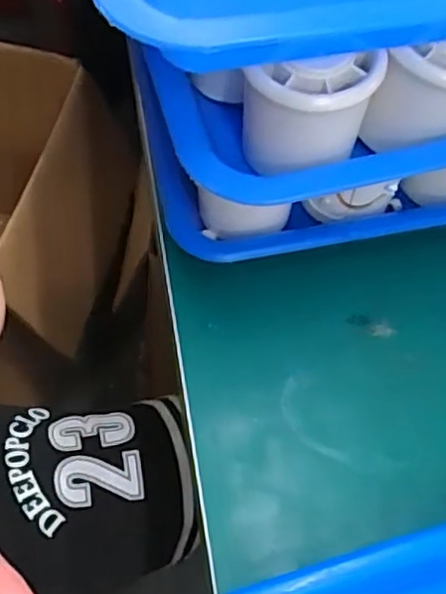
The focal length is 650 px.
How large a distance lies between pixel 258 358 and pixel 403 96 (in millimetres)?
137

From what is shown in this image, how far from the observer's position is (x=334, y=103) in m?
0.26

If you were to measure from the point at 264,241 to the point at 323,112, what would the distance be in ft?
0.28

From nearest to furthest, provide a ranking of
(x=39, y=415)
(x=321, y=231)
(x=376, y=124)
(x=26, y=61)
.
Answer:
(x=376, y=124), (x=321, y=231), (x=39, y=415), (x=26, y=61)

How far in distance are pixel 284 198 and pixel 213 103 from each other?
8.4 cm

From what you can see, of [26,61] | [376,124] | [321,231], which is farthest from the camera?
[26,61]

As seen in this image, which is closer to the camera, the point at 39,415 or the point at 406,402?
the point at 406,402

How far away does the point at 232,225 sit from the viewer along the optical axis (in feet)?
1.15

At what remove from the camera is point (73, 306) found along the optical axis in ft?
2.69

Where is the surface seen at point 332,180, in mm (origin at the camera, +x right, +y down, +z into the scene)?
(44, -47, 269)

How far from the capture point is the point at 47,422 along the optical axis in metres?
0.50

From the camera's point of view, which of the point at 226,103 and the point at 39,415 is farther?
the point at 39,415

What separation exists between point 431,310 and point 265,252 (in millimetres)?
97

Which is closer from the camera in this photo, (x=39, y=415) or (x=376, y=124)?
(x=376, y=124)

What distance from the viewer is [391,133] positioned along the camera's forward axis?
30.2 centimetres

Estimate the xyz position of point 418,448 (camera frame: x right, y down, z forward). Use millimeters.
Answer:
(95, 75, 315)

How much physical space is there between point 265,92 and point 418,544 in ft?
0.63

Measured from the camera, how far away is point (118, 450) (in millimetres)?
488

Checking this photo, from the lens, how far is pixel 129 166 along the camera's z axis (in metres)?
0.91

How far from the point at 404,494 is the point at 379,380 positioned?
57mm

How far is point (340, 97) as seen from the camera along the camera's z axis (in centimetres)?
25.5

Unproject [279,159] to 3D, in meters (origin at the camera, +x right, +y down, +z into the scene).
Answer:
(0.024, -0.058, 0.285)

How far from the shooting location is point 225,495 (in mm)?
293
